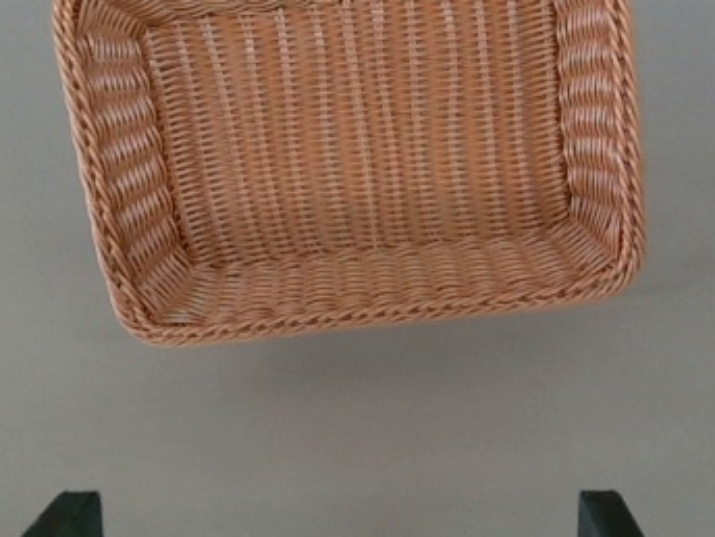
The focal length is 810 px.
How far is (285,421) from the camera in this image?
2.004 feet

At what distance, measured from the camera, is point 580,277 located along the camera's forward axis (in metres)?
0.512

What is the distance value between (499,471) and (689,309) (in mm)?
184

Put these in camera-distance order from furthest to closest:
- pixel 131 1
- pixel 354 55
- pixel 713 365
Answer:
pixel 713 365 > pixel 354 55 > pixel 131 1

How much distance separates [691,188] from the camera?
549 mm

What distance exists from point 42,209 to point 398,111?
259 millimetres

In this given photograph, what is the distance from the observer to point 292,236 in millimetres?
566

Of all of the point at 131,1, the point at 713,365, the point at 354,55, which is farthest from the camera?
the point at 713,365

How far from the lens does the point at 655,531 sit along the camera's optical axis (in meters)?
0.623

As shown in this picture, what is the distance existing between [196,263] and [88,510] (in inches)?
16.98

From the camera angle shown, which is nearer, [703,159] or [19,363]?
[703,159]

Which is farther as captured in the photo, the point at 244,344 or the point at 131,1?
the point at 244,344

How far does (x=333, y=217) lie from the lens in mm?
561

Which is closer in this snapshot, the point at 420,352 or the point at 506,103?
the point at 506,103

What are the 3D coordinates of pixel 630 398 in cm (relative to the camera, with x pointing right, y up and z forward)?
(20.2, -9.5, 59.4)

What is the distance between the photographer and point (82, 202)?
571 millimetres

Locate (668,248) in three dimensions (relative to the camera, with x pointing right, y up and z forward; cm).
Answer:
(22.1, 1.4, 56.2)

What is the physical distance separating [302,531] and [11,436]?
0.230 meters

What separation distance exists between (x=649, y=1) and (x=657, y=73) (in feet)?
0.160

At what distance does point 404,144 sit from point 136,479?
32.5 cm

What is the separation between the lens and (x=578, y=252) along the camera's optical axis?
0.530 metres

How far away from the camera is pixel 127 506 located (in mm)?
636

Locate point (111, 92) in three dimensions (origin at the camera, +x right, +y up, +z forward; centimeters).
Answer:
(-15.7, 11.3, 51.3)
